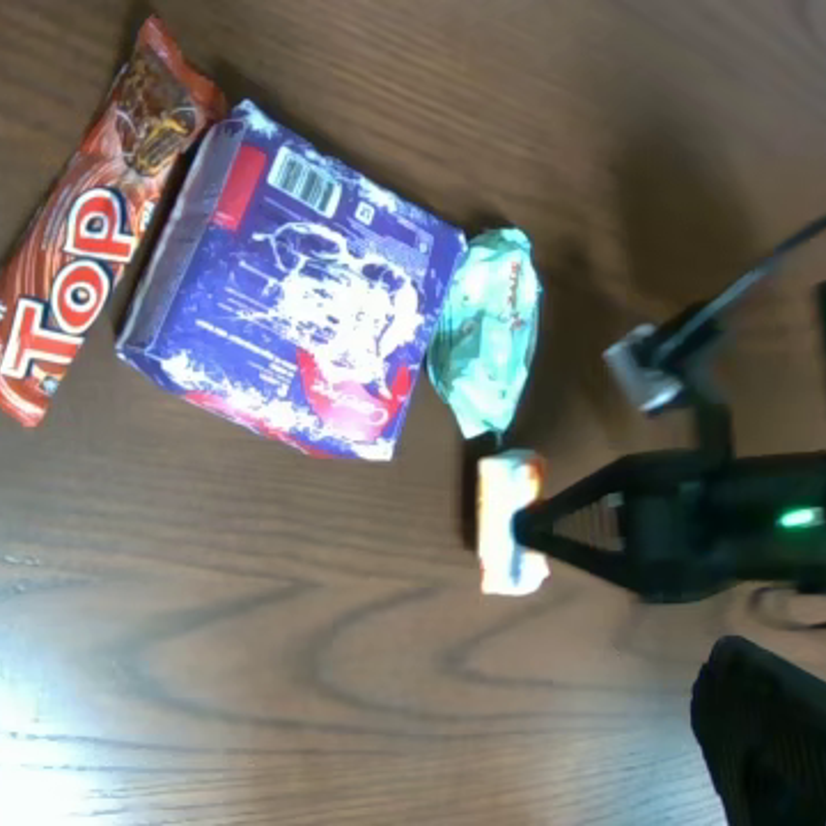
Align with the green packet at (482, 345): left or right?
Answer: It's right for the green packet at (482, 345).
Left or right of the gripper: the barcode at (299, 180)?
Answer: Confirmed: left.
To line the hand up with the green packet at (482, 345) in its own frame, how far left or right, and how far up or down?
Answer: To line the gripper up with the green packet at (482, 345) in its own frame, it should move 7.3 cm right and 6.4 cm down.
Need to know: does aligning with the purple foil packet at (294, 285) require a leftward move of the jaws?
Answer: yes
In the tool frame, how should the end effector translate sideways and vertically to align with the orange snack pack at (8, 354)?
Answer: The gripper should go 13.4 cm left and 3.9 cm down.
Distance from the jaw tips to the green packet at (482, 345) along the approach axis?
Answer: 28.6 cm ahead.
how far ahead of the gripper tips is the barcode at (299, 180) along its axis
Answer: 25.8 cm ahead.
